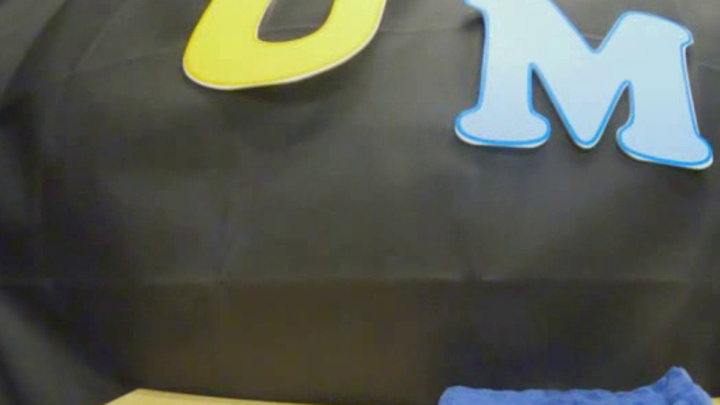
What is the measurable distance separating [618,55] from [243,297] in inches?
26.04

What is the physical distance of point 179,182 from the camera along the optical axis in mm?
602

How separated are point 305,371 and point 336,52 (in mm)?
507

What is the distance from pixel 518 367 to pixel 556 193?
266mm

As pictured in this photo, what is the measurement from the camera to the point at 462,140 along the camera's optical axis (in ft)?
1.812

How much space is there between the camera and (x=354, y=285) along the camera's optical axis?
0.542 metres

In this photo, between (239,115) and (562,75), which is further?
(239,115)

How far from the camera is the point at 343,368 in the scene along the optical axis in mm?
542

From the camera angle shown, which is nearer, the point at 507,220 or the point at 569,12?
the point at 507,220

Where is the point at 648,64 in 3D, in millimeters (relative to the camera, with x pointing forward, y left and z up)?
(540, -402, 276)

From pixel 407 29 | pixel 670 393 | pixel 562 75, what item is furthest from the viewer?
pixel 407 29

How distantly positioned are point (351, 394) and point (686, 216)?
1.813 ft

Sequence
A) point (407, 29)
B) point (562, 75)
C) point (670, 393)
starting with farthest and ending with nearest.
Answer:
point (407, 29)
point (562, 75)
point (670, 393)

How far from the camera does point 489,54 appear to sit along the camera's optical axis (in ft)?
1.890

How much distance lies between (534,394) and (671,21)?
28.90 inches

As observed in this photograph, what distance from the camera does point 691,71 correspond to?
53.2cm

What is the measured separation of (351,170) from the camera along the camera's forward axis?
0.567 m

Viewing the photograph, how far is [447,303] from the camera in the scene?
0.521m

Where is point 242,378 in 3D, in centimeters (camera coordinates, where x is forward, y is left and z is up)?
(57.3, 18.4, -26.9)

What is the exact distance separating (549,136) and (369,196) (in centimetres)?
25.0

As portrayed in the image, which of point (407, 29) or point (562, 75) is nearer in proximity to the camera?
point (562, 75)

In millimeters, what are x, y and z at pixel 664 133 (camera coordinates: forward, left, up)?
(510, -411, 144)

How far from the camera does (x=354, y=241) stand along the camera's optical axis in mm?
549
